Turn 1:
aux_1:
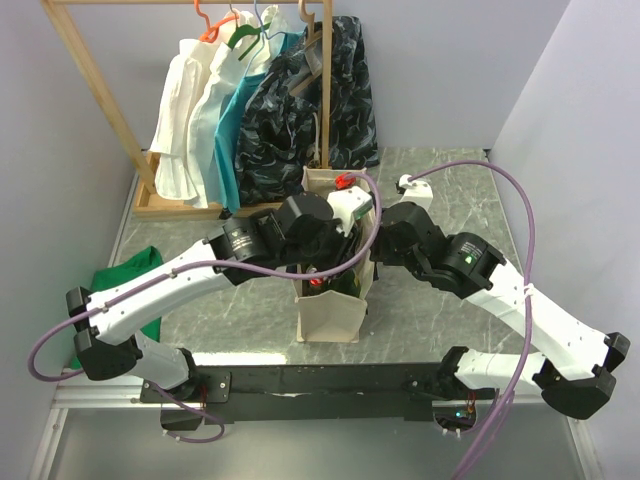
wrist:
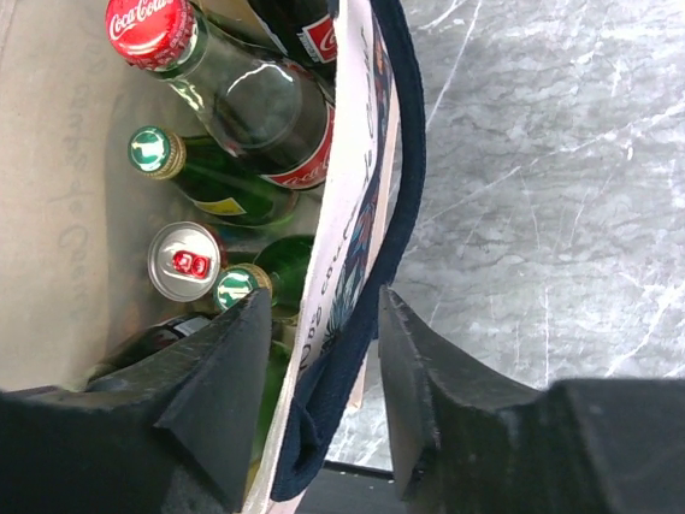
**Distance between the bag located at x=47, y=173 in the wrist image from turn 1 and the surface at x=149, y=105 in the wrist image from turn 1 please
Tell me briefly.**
~3.7 inches

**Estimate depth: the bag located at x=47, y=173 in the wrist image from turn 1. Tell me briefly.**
Roughly 9.9 inches.

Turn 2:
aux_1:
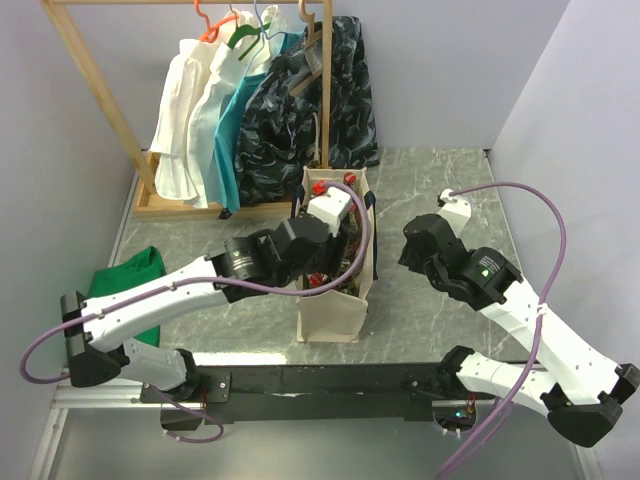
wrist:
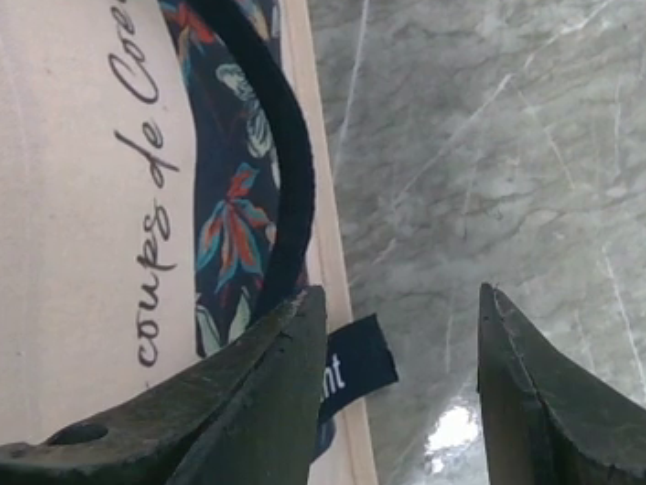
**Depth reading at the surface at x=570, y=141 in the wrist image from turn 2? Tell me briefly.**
Close to 13.9 inches.

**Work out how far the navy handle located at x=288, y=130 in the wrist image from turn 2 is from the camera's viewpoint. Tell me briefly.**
Somewhere near 10.6 inches.

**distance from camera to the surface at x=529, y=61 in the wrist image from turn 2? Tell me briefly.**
Roughly 14.1 inches from the viewpoint.

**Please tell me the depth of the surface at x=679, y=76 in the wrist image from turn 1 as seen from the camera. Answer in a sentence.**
I'd say 14.2 inches.

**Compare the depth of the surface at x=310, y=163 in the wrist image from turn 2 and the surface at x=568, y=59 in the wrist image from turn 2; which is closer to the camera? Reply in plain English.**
Going with the surface at x=310, y=163 in the wrist image from turn 2.

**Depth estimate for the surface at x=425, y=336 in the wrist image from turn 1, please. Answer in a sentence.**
I'd estimate 4.1 inches.

